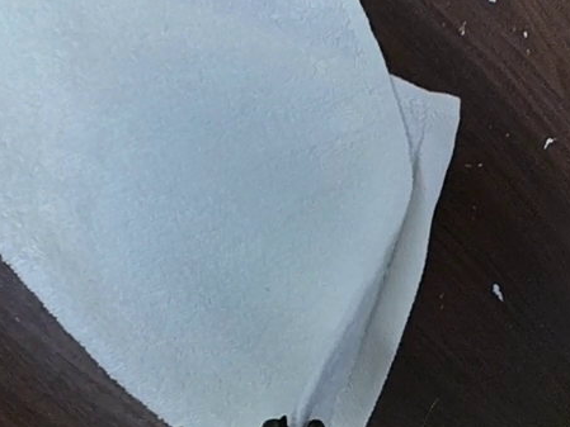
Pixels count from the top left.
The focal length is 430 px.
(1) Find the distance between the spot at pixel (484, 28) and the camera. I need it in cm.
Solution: Maybe 15.4 cm.
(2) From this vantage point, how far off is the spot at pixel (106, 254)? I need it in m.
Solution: Somewhere near 0.132 m.
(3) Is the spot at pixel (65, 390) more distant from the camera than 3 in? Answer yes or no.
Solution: yes
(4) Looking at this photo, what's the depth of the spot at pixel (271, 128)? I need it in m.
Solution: 0.137 m, roughly.
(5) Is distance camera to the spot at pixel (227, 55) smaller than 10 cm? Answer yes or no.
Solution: no
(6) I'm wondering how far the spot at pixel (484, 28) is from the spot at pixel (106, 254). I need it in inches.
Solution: It comes to 6.6 in.
